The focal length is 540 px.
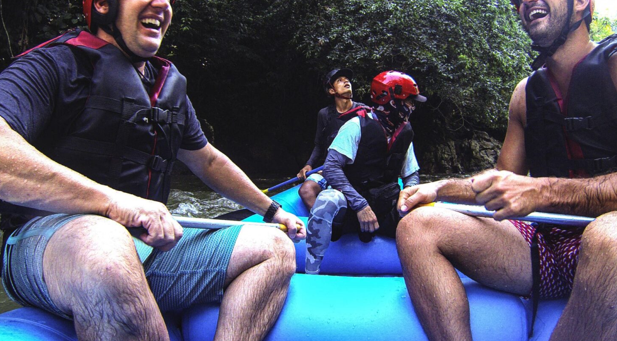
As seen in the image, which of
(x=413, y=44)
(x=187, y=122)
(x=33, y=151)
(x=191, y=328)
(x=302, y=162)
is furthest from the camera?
(x=302, y=162)

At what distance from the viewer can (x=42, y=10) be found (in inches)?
352

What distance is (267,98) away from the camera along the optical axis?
13697 mm

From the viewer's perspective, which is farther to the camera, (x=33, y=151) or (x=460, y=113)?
(x=460, y=113)

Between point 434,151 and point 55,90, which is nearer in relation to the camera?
point 55,90

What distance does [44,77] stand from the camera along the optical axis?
1.63 meters

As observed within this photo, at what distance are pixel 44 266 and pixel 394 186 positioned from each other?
2425mm

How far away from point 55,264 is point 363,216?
201 cm

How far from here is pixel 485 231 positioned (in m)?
1.75

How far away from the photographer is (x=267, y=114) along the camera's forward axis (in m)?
13.9

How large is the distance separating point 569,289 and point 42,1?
956 centimetres

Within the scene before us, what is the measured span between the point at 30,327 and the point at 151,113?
76cm

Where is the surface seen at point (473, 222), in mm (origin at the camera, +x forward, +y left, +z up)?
(1760, -540, -171)

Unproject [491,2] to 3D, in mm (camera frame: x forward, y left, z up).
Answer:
(10785, -3662, 3367)

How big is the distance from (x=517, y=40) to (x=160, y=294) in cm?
1111

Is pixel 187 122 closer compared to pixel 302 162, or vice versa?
pixel 187 122

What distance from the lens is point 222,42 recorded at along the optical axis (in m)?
11.4

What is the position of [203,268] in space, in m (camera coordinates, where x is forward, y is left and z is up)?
(1.74, 0.34, -0.31)

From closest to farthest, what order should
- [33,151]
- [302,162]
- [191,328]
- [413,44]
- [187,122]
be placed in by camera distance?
1. [33,151]
2. [191,328]
3. [187,122]
4. [413,44]
5. [302,162]

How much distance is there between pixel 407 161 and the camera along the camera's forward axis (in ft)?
12.5

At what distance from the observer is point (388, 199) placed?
343 centimetres

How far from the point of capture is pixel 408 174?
3.80m

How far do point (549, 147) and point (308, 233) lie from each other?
1490 mm
